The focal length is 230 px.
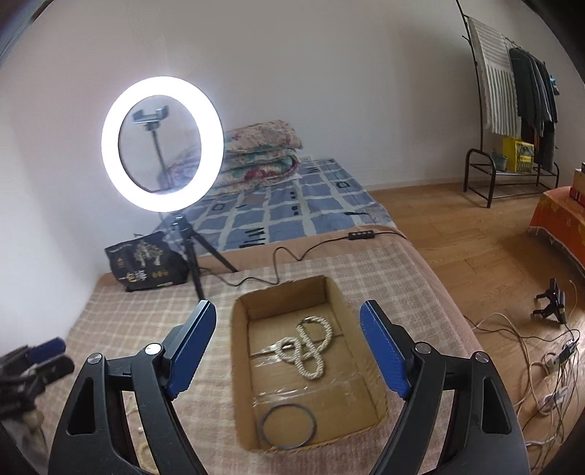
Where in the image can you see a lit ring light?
[163, 143]

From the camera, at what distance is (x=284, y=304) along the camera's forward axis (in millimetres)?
388

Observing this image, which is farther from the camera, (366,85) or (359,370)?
(366,85)

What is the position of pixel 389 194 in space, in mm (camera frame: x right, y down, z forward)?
(764, -363, 1542)

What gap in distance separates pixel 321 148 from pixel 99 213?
4.580ft

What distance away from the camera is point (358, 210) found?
72.7 centimetres

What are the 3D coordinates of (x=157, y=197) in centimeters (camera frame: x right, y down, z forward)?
(-25.1, -8.8, 37.6)

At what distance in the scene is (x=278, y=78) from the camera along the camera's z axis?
3.934 feet

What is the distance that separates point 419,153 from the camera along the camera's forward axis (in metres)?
1.458

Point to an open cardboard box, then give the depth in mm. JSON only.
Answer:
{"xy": [241, 365], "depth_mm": 281}

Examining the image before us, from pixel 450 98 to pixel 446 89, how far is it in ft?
0.284

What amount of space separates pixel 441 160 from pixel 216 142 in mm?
1884

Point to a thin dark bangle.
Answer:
[286,425]

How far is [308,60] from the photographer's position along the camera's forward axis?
1.122 metres

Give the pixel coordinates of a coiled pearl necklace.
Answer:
(306, 350)

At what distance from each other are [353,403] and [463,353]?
181mm

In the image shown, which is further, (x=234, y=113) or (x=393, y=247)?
(x=234, y=113)

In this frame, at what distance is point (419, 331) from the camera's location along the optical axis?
0.965ft

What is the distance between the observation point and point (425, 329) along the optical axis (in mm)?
293

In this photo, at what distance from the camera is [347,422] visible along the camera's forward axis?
0.680ft

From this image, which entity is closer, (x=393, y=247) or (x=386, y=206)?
(x=393, y=247)
